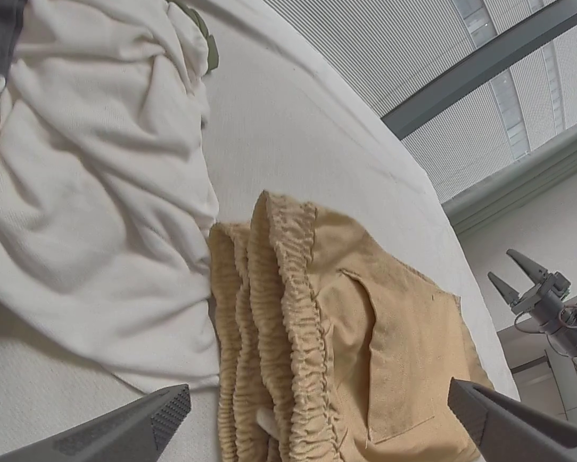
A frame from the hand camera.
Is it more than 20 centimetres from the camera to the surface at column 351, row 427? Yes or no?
no
